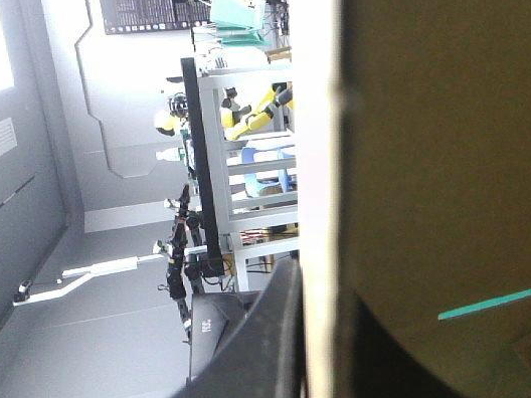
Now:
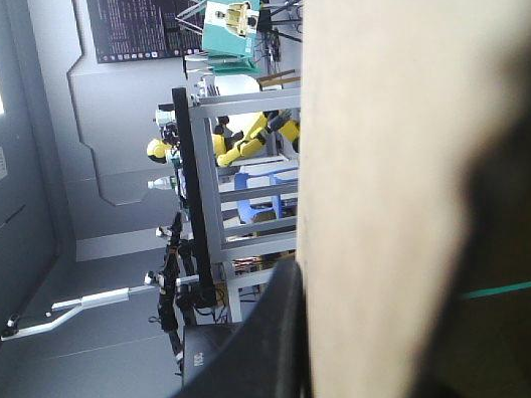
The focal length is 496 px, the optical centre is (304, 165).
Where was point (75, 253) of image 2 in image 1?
[84, 224]
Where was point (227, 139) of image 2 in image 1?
[235, 112]
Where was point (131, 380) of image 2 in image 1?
[139, 347]
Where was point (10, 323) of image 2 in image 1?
[22, 289]
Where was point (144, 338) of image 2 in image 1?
[152, 307]
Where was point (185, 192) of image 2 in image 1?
[193, 163]
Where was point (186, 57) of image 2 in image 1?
[194, 29]
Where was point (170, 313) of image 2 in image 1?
[178, 281]
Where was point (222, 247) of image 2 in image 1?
[230, 219]
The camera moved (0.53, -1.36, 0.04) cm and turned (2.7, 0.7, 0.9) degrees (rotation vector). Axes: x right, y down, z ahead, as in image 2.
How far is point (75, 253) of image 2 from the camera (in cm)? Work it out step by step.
Same point in image 1: (84, 224)
Lens distortion: small
Without the rotation = (84, 224) rotated by (-2.7, -0.7, -0.9) degrees = (76, 252)
Disparity in x = 76 - 75 = 1 px, too small to triangulate
Depth by eye ≈ 499.8 cm
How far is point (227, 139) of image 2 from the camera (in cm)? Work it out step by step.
Same point in image 1: (235, 112)
Lens distortion: small
Without the rotation = (235, 112) rotated by (-2.7, -0.7, -0.9) degrees = (228, 137)
Disparity in y = 137 - 139 = -2 px, too small to triangulate
Depth by eye ≈ 331.3 cm
